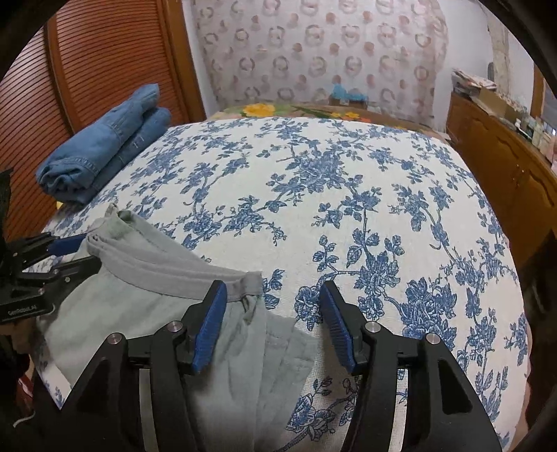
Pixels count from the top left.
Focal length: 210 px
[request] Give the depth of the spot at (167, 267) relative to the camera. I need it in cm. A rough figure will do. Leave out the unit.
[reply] 14
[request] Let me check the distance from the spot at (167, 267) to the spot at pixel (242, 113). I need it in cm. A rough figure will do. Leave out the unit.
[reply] 126
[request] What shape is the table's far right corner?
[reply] It is rounded.
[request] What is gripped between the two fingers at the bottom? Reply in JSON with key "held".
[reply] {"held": null}
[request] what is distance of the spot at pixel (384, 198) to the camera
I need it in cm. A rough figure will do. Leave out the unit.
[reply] 17
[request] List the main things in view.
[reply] floral-covered table, grey cloth, folded blue fabric, chair, black grippers
